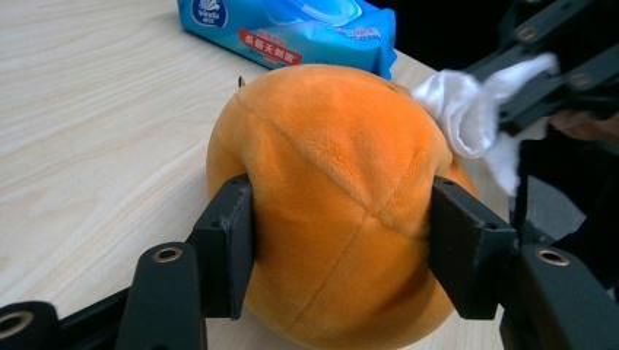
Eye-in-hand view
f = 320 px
Is the distance from the camera to the surface at (390, 148) smaller than the distance from the camera to the surface at (510, 336)? Yes or no? -> No.
Less than 5 in between the lens and the plush toy at (343, 212)? Yes or no? -> Yes.
How far back is the surface at (189, 43) relative to the surface at (470, 273), as seen by the camera? Round it. -> 9 in.
Range to the surface at (178, 203)? Round it. -> 7 in.
Looking at this photo, is the surface at (324, 137) or the surface at (66, 99) farther from where the picture was taken? -> The surface at (66, 99).
